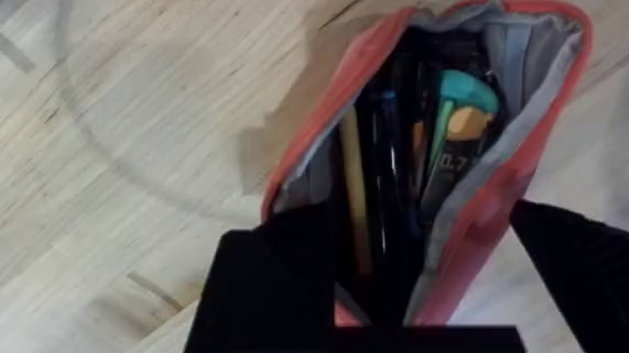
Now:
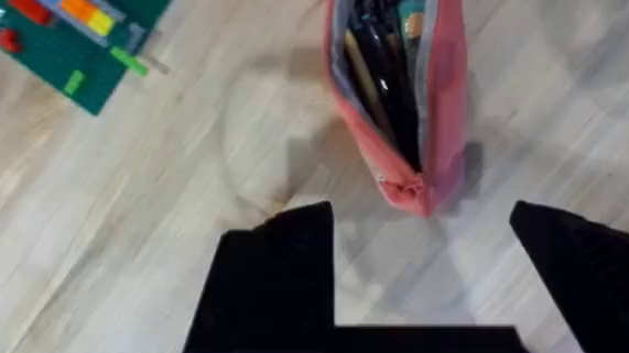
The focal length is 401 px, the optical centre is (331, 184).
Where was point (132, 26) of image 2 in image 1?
out of view
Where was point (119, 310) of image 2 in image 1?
out of view
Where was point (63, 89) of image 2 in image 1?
out of view
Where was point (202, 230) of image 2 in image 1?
[71, 306]
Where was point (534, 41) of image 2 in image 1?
[589, 157]
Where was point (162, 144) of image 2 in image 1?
[12, 182]
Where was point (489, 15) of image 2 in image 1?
hidden
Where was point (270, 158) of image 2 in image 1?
[193, 232]
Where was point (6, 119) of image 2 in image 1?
out of view
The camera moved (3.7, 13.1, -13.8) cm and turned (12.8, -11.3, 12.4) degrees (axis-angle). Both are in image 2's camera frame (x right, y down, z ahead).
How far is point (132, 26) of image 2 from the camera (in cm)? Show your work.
Match in image 1: out of view, so can't triangulate
Estimated depth ≈ 33.0 cm
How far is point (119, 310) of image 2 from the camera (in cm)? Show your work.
Match in image 1: out of view, so can't triangulate
Estimated depth ≈ 43.1 cm
